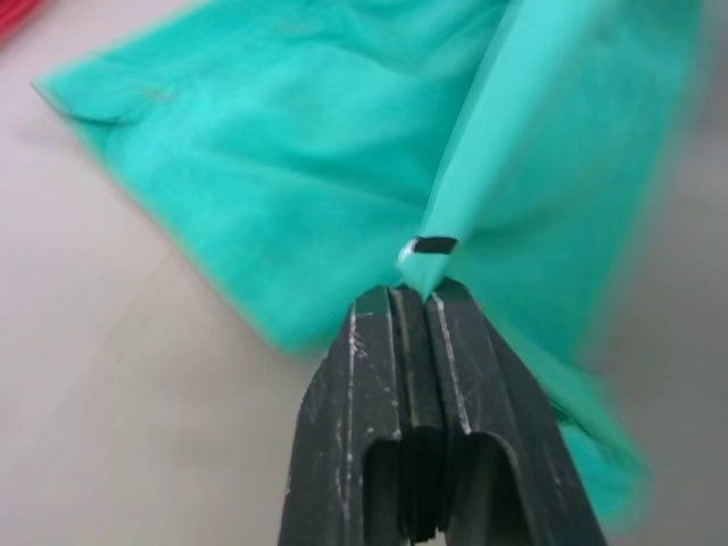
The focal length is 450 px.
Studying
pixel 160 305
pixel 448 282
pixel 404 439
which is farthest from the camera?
pixel 160 305

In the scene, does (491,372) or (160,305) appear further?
(160,305)

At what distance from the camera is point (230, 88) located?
24.3 cm

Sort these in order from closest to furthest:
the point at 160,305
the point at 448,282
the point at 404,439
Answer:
1. the point at 404,439
2. the point at 448,282
3. the point at 160,305

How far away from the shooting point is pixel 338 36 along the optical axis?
0.25m

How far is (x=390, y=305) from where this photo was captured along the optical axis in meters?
0.08

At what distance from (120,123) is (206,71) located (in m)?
0.06

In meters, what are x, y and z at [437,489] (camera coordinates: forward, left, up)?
(0.062, -0.011, -0.031)

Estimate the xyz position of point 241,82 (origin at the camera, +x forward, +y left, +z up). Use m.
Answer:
(0.244, 0.065, 0.102)

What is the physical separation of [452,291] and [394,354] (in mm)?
19

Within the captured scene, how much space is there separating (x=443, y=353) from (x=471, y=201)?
0.04 m

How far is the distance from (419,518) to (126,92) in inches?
10.85

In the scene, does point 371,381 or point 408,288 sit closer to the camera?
point 371,381

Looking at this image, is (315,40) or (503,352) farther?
(315,40)

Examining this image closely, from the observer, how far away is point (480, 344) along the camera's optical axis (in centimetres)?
6.6

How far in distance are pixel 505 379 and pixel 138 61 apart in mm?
288

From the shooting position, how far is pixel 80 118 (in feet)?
0.83

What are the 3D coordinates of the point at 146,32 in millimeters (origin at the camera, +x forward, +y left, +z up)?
(273, 131, 145)

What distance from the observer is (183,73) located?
257 mm

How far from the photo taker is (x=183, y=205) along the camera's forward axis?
0.21 m

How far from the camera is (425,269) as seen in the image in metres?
0.08

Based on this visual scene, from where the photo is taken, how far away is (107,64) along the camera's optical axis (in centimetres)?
26.7
